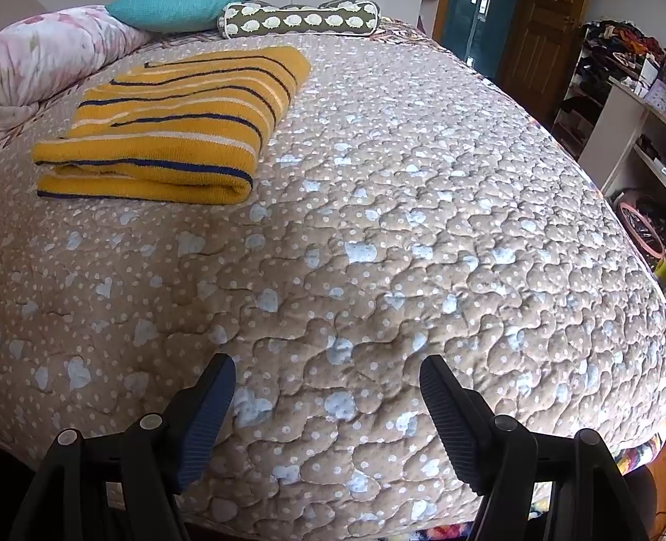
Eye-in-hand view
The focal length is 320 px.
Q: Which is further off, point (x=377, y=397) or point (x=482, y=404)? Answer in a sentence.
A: Of point (x=377, y=397) and point (x=482, y=404), the one farther from the camera is point (x=377, y=397).
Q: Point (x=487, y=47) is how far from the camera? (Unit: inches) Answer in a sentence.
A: The distance from the camera to point (x=487, y=47) is 94.2 in.
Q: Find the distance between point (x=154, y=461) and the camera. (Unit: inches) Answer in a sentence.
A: The camera sees point (x=154, y=461) at a depth of 2.1 in.
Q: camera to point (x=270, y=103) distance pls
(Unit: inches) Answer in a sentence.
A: The z-distance from the camera to point (x=270, y=103) is 9.1 in.
